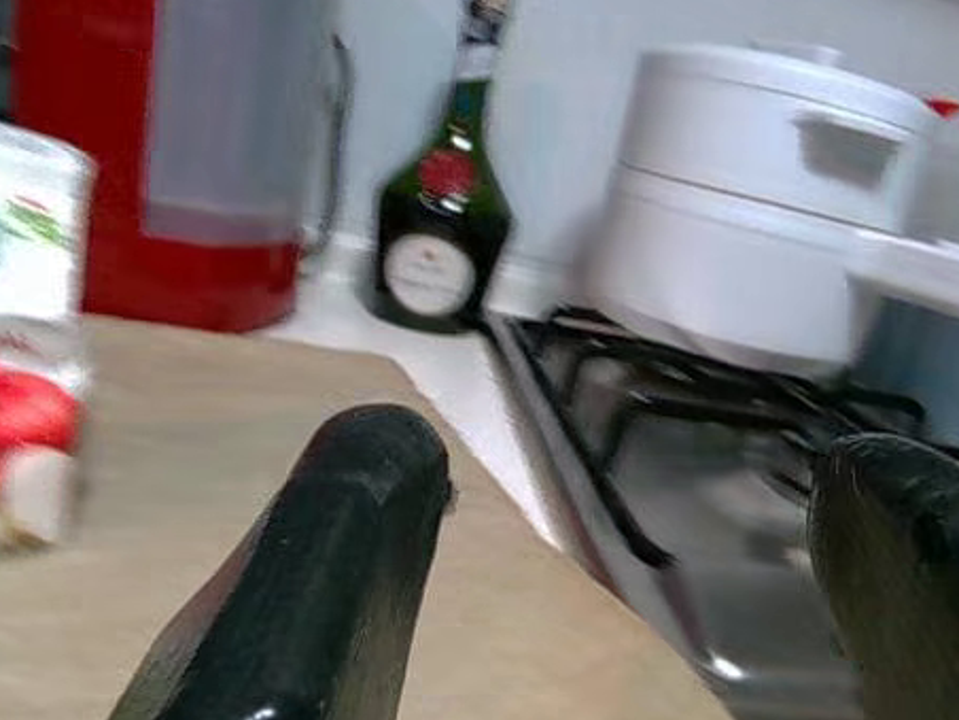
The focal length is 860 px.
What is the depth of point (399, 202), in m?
0.593
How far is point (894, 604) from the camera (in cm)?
8.0
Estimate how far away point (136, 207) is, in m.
0.456
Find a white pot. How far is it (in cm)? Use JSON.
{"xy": [796, 132], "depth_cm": 47.5}
